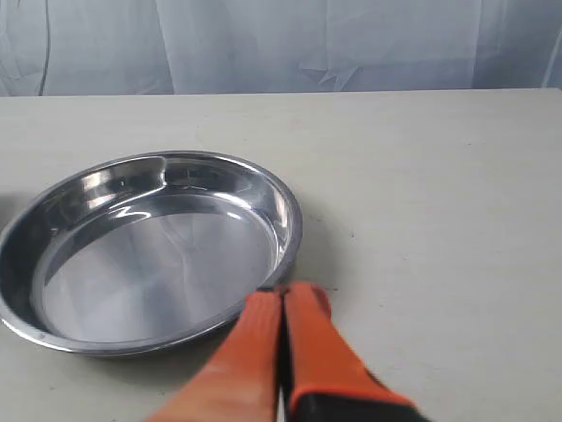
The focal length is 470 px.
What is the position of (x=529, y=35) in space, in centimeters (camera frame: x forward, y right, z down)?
(66.4, 35.3, -24.8)

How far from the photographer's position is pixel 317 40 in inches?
27.00

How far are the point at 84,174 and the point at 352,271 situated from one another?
25.8cm

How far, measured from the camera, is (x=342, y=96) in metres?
0.659

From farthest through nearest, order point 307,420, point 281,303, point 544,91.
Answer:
point 544,91, point 281,303, point 307,420

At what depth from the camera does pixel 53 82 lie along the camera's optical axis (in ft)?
2.473

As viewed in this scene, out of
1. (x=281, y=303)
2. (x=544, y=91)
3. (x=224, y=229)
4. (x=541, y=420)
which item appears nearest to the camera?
(x=281, y=303)

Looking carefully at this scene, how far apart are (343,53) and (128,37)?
1.051 feet

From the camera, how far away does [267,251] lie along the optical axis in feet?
1.315

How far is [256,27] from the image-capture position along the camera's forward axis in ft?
2.231

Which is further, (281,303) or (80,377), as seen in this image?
(80,377)

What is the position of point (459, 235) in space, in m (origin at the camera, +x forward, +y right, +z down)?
(0.413, 0.155, 0.021)

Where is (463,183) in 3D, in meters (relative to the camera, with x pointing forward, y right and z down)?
(0.477, 0.185, -0.028)

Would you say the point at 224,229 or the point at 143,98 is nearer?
the point at 224,229

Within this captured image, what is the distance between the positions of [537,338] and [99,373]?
0.295 m

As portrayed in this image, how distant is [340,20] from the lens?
667 mm

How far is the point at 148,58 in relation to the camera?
2.359ft

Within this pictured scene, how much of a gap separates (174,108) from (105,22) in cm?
18.5

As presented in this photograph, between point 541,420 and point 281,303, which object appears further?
point 541,420

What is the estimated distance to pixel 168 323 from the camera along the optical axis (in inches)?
13.62

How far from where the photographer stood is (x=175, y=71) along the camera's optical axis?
2.387ft

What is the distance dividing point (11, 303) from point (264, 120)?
14.44 inches

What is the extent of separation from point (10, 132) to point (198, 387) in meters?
0.626
